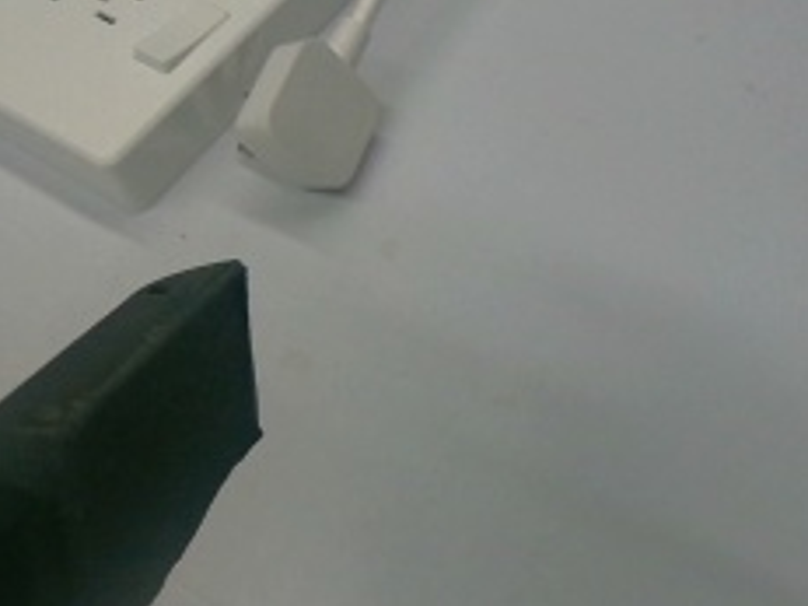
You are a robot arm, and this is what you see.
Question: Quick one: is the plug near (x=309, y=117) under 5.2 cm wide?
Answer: yes

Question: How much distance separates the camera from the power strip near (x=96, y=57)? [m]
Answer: around 0.231 m

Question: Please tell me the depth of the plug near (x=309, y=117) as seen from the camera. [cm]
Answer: around 21.7 cm

